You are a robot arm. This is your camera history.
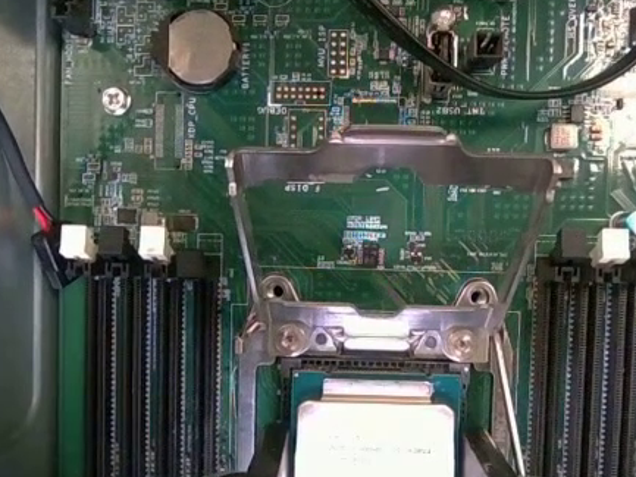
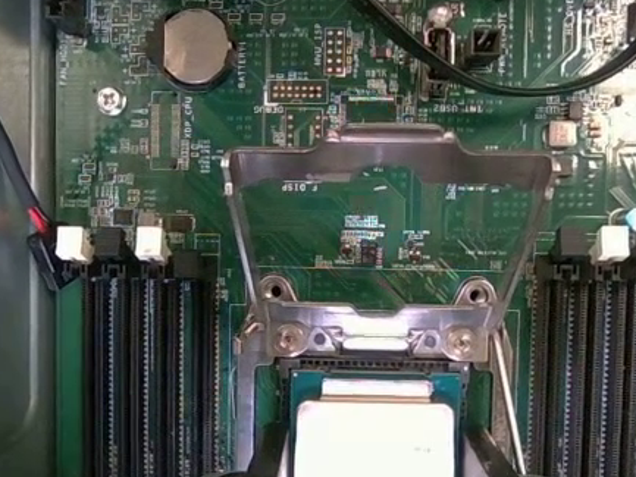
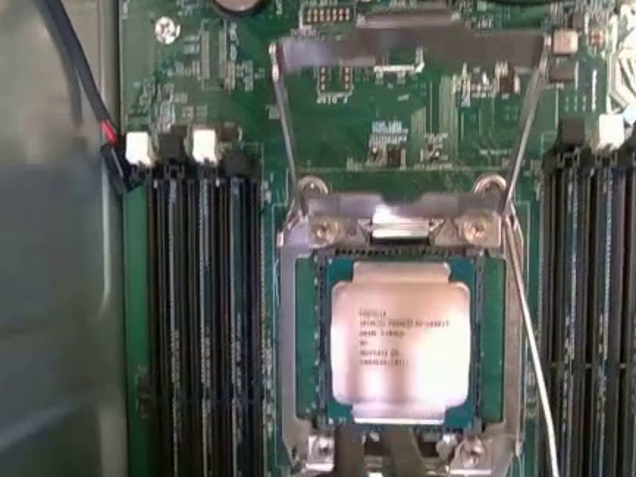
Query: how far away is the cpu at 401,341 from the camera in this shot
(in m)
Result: 0.175 metres
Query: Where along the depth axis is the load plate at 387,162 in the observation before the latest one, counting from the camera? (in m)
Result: 0.105 metres
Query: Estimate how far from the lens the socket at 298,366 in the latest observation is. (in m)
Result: 0.183 metres
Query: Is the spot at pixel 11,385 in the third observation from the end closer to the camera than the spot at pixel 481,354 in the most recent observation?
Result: Yep
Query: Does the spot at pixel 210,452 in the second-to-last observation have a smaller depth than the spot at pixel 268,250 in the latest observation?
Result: Yep
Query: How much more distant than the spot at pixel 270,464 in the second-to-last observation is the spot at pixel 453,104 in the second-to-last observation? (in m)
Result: 0.037 metres
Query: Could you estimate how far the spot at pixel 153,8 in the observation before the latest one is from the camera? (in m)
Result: 0.166 metres
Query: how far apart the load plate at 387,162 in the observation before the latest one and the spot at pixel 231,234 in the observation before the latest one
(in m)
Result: 0.069 metres
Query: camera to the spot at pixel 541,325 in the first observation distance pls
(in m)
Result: 0.155 metres
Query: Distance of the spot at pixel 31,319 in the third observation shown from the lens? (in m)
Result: 0.148 metres
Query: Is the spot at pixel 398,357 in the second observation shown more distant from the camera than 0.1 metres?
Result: Yep
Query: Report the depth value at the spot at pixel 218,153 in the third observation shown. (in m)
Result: 0.174 metres
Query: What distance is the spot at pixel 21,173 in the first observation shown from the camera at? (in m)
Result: 0.148 metres
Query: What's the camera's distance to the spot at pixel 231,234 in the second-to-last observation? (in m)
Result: 0.162 metres
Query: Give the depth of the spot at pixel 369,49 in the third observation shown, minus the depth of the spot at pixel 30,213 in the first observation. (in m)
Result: -0.026 metres
